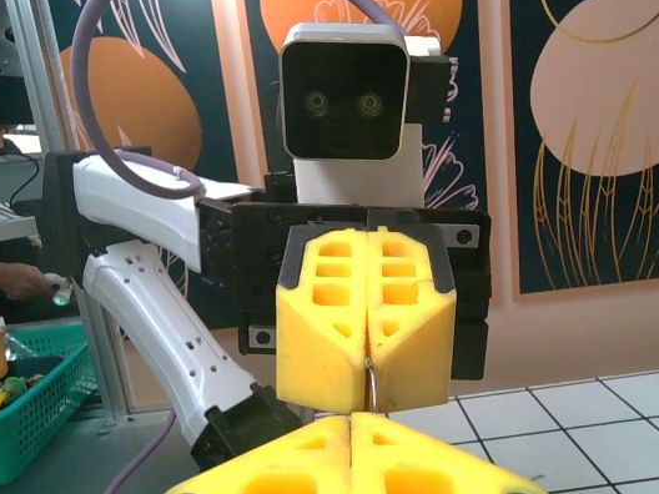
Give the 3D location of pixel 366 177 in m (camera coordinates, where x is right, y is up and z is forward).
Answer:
(0.015, 0.027, 0.196)

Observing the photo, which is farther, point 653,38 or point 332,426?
point 653,38

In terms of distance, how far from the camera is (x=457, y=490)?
67mm

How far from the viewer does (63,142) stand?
2.160ft

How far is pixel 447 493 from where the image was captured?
2.75 inches

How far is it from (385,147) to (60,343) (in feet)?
2.867

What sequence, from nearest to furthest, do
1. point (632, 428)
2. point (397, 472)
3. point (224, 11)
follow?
point (397, 472) < point (632, 428) < point (224, 11)

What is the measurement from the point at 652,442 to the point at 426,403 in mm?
548

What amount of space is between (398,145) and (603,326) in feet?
2.316

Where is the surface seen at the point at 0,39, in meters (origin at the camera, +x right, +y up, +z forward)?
(-0.495, 0.313, 0.755)

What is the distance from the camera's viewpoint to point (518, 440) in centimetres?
56.1

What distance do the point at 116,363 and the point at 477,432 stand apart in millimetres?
511

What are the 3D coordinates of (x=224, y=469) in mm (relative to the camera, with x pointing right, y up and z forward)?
(-15, -32, 71)

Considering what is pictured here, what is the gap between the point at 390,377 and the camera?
0.115 metres

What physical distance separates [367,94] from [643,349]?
777 millimetres

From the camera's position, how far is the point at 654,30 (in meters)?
0.665

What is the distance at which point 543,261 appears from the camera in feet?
2.376

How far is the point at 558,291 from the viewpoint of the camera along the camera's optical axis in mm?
732

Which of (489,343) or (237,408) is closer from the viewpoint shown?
(237,408)

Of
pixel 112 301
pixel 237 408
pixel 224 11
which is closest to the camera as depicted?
pixel 237 408

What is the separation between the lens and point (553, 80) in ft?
2.219

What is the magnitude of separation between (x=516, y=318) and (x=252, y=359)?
1.326ft
